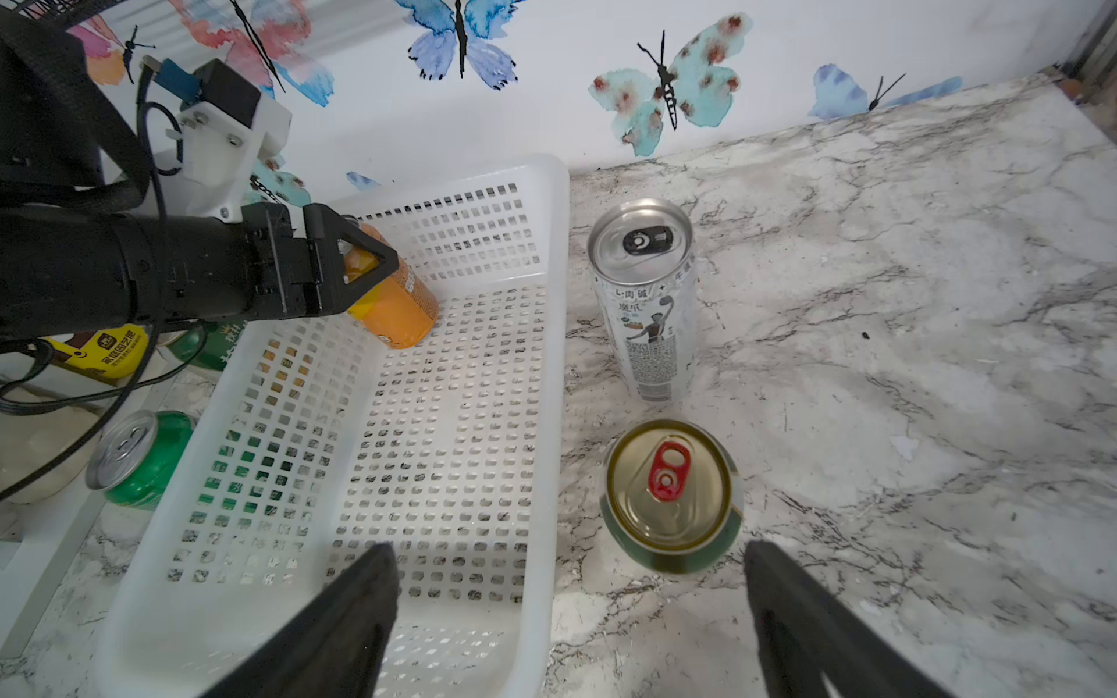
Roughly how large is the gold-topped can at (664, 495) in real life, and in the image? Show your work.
Real size ≈ 5.8 cm
Endpoints: (604, 488), (742, 505)
Size in pixels = √((742 - 604)² + (505 - 488)²) = 139 px
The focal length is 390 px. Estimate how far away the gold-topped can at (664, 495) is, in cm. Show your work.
Distance from the camera = focal length · real size / size in pixels = 390 · 5.8 / 139 = 16.3 cm
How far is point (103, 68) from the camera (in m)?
0.43
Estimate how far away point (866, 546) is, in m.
0.23
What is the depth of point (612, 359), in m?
0.34
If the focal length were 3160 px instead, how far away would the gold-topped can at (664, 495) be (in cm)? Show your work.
Distance from the camera = focal length · real size / size in pixels = 3160 · 5.8 / 139 = 131.9 cm
